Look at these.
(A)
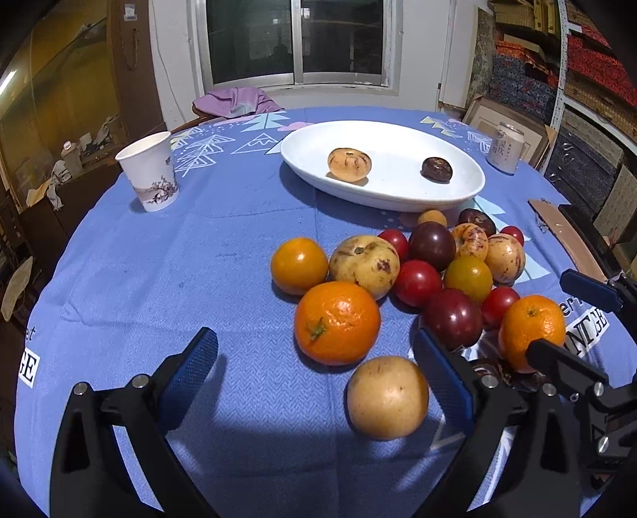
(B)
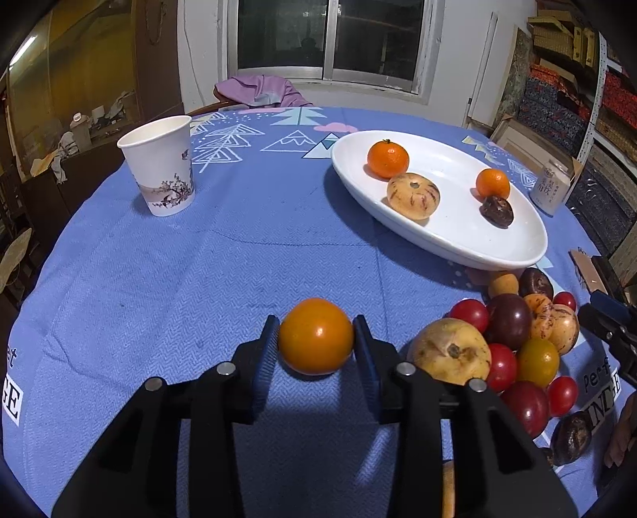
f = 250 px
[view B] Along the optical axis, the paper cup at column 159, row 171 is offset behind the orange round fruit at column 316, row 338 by 0.07 meters.
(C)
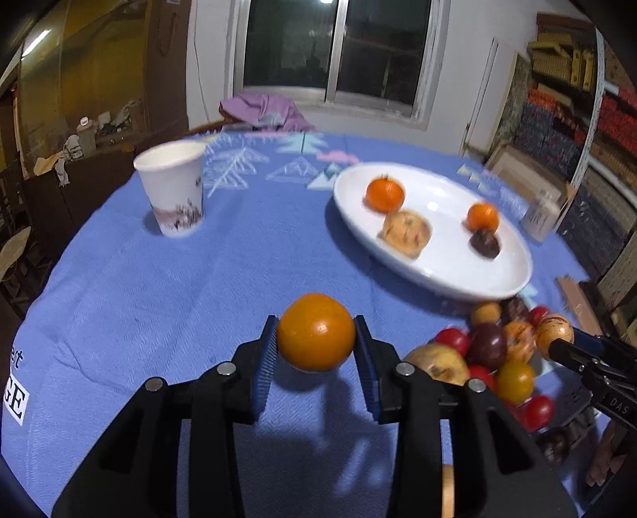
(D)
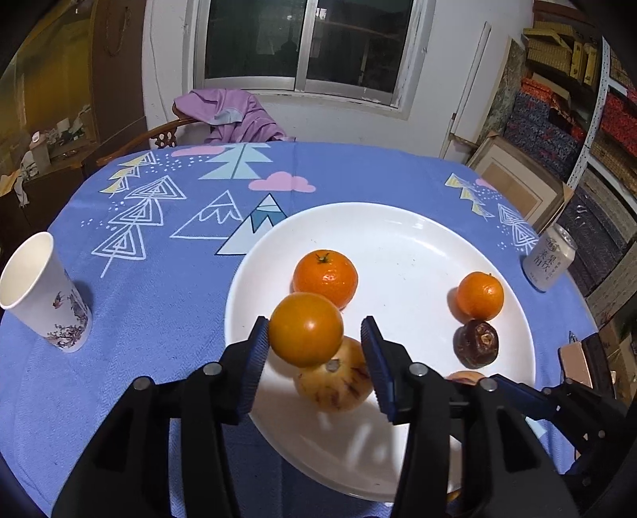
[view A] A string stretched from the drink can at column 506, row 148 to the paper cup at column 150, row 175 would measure 0.54 meters.
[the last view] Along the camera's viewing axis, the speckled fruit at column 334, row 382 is 0.12 meters out.
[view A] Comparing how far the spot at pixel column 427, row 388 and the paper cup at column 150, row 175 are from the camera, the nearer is the spot at pixel column 427, row 388.
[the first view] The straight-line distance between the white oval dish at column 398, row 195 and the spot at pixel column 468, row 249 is 0.07 meters.
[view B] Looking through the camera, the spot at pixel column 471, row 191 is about 0.26 meters away.
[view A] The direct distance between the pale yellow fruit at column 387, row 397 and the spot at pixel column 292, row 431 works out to 0.05 meters.
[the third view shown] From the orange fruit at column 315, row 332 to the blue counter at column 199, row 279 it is 0.13 meters.
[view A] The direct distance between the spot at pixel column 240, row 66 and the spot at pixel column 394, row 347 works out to 1.59 meters.
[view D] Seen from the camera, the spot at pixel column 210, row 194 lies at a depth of 0.28 meters.
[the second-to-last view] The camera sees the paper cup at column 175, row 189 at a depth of 0.19 meters.
